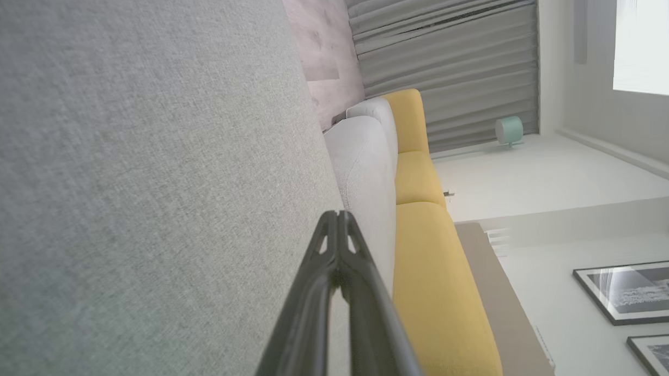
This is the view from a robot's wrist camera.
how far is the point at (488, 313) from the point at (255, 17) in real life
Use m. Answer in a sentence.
The distance separating the point at (255, 17) and the point at (488, 313) is roughly 1.417 m.
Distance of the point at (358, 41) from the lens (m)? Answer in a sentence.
The camera sees the point at (358, 41) at a depth of 3.316 m.
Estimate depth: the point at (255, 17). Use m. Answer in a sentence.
Seen from the camera, the point at (255, 17) lies at a depth of 0.265 m.
